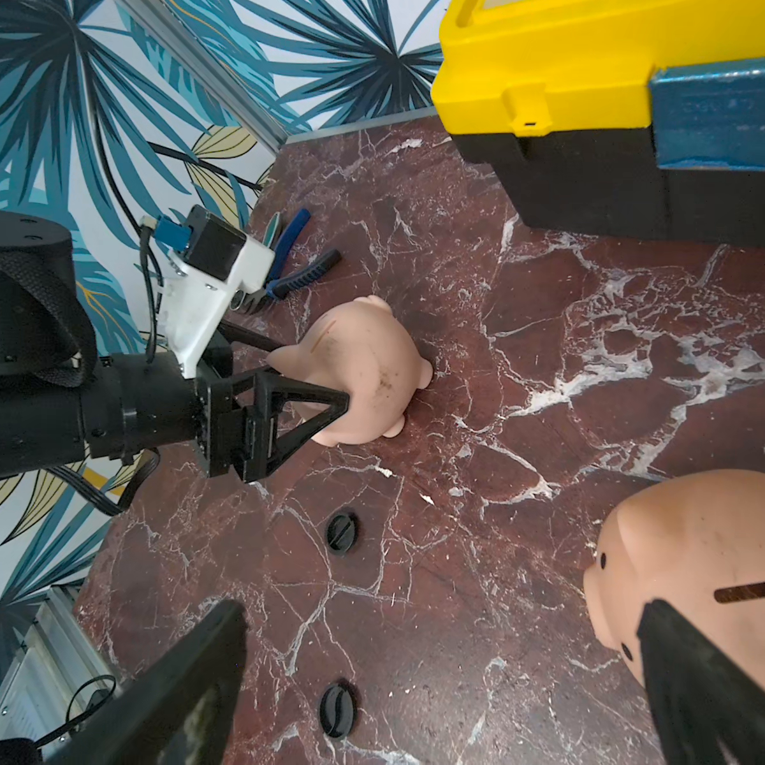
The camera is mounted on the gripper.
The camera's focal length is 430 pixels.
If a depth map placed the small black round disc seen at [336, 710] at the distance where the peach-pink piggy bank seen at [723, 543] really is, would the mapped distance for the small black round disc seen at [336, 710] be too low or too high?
Too low
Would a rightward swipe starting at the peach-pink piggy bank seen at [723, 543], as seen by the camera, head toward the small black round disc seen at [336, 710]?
No
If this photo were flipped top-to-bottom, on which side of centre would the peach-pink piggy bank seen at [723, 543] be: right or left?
Right
